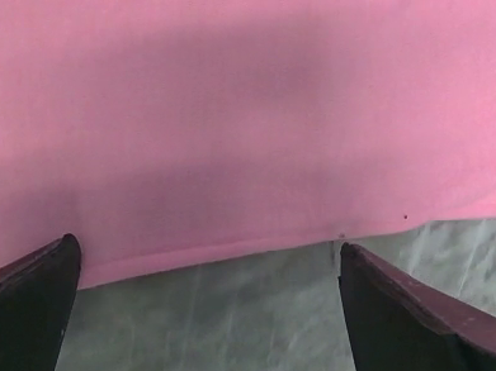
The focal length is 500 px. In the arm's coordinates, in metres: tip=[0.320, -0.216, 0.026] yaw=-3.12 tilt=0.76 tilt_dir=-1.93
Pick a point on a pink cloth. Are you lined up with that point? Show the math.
Pink cloth: at (185, 75)
Going straight down, the gripper lands at: (191, 237)
Gap right in the image ≈ -0.003 m
Gap up in the image ≈ 0.053 m
Image right, in the arm's axes = (cos(yaw), sin(yaw)) = (cos(-3.12), sin(-3.12)) = (-1.000, -0.022)
Image up, in the arm's axes = (-sin(yaw), cos(yaw)) = (0.022, -1.000)
Move = gap right · image right + gap up · image up = -0.003 · (-1.000, -0.022) + 0.053 · (0.022, -1.000) = (0.004, -0.053) m
New position = tip + move = (0.320, -0.216) + (0.004, -0.053) = (0.324, -0.269) m
Length of the move = √(0.004² + (-0.053)²) = 0.053 m
Lined up (within 0.02 m)? 0.053 ≥ 0.02, so no
